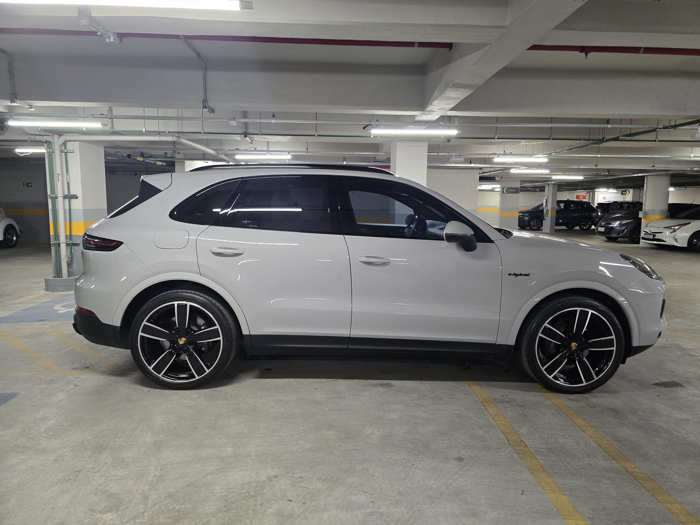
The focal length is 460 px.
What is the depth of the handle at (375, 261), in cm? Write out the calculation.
Opposite edges: (357, 260), (390, 261)
Physical span ~ 24.2 cm
Span in the image = sqrt((390 - 357)**2 + (261 - 260)**2) = 33 px
Depth = focal length * physical span / span in the image = 460 * 24.2 / 33 = 337.3 cm
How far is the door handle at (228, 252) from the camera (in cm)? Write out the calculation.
Opposite edges: (209, 250), (243, 252)
Physical span ~ 24.5 cm
Span in the image = sqrt((243 - 209)**2 + (252 - 250)**2) = 34 px
Depth = focal length * physical span / span in the image = 460 * 24.5 / 34 = 331.5 cm
